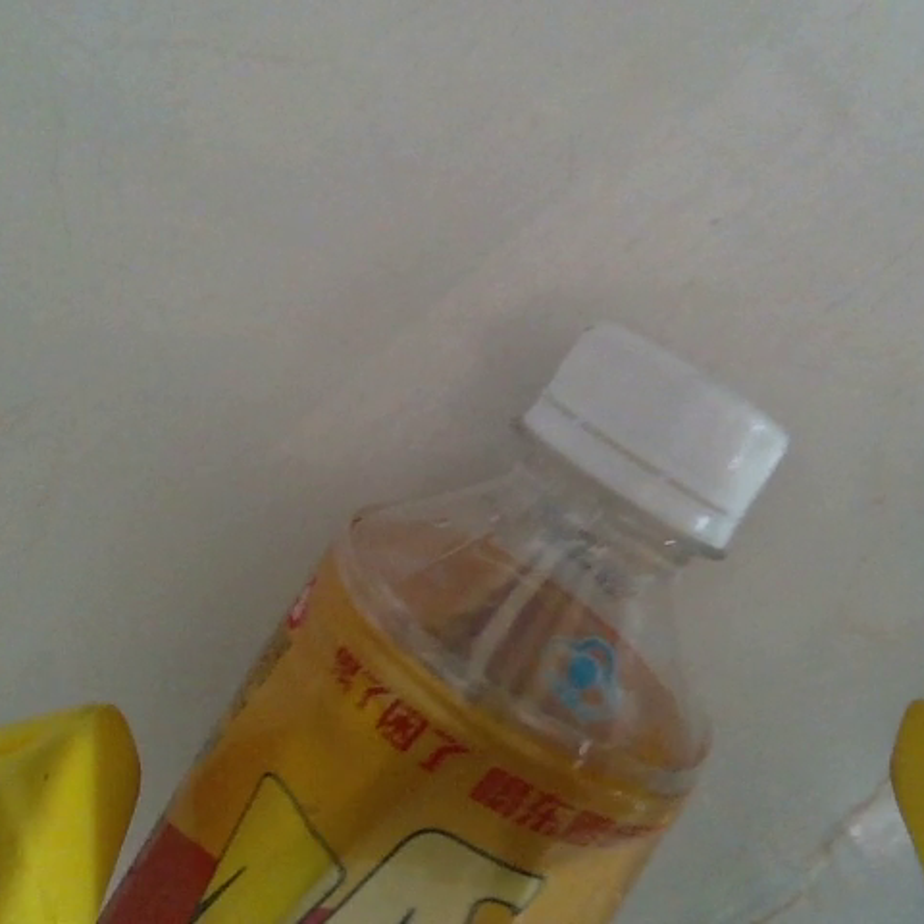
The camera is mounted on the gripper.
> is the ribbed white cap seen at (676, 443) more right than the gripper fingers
Yes.
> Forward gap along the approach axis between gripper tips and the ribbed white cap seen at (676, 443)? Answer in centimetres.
1.1 centimetres.
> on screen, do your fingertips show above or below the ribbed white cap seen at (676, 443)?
Below.
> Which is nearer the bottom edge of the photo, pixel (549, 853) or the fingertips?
Pixel (549, 853).
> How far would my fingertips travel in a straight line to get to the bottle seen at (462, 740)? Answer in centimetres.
1.6 centimetres.
